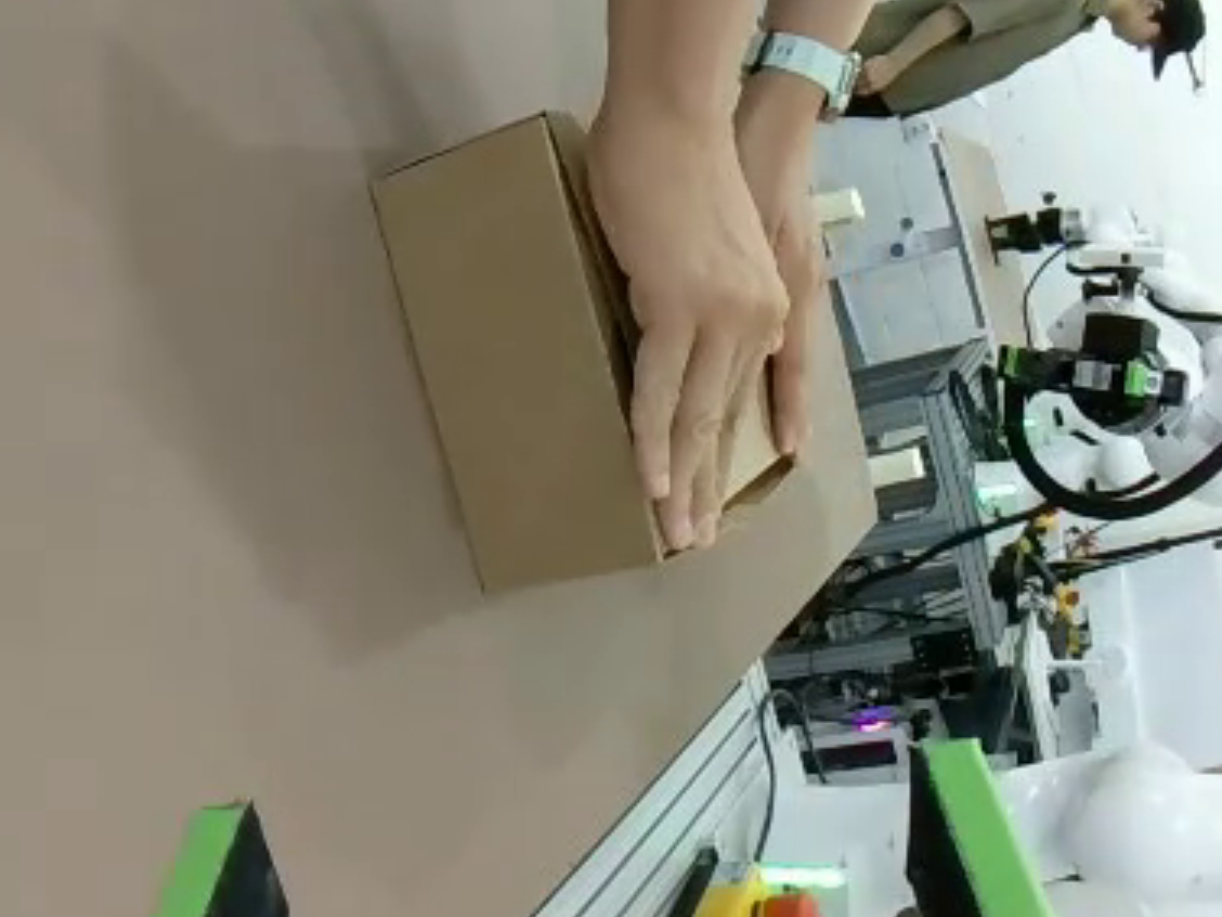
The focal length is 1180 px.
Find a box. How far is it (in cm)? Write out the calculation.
Location: (505, 268)
Edges: (471, 144), (590, 574)
Size in pixels = sqrt((590 - 471)**2 + (574 - 144)**2) = 446 px
Real size ~ 17.6 cm
Depth = focal length * real size / size in pixels = 1180 * 17.6 / 446 = 46.6 cm
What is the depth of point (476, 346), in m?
0.467
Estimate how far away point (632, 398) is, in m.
0.447
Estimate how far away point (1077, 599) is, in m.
2.845
